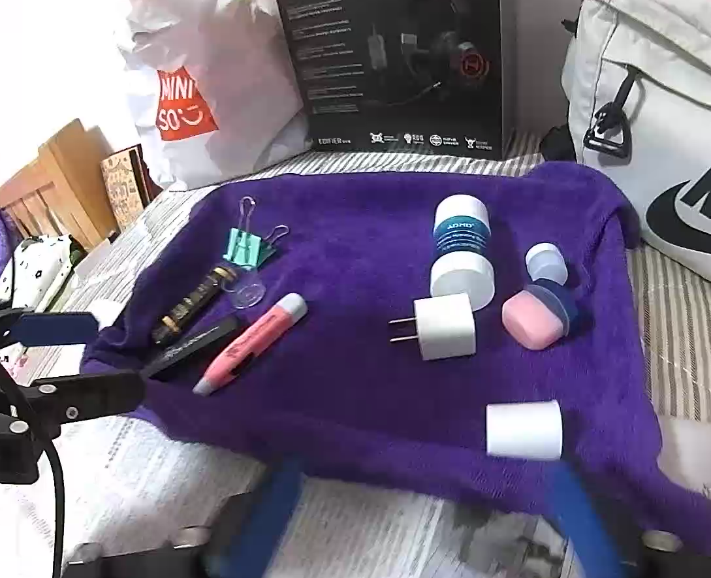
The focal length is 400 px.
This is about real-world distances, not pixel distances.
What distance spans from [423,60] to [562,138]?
15.3cm

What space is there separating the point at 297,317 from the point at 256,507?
0.176 metres

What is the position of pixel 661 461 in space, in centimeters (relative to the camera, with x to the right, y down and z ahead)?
(14.2, 7.8, 13.5)

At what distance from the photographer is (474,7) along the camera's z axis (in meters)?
0.263

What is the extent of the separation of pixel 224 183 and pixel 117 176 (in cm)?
48.6

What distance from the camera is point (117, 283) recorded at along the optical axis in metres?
0.377

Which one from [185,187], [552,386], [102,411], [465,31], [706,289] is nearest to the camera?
[102,411]

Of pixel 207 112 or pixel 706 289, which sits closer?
pixel 706 289

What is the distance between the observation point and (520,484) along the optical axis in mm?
127

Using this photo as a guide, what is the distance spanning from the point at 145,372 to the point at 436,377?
191 mm

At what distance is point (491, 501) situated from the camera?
144 millimetres

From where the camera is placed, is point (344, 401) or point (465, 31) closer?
point (344, 401)

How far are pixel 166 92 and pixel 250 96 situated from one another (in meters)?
0.096

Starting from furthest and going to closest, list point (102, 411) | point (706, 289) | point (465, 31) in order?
point (465, 31)
point (706, 289)
point (102, 411)

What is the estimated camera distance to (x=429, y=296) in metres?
0.243

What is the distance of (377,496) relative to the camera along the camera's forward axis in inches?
6.69

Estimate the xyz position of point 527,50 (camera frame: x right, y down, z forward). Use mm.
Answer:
(159, -254, 335)

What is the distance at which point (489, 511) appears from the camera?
0.151m

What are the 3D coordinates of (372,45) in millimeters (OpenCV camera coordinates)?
(5, -228, 327)

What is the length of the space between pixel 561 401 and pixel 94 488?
29.2 centimetres

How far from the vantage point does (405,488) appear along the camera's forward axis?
0.162 metres

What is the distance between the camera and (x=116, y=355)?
250mm

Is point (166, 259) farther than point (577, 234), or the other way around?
point (166, 259)
